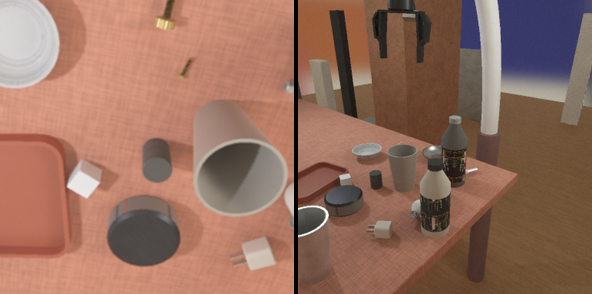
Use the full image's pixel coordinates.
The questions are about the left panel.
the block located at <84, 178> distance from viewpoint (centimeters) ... 45.5
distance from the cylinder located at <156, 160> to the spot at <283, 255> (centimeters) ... 23.7
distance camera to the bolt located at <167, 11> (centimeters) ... 38.3
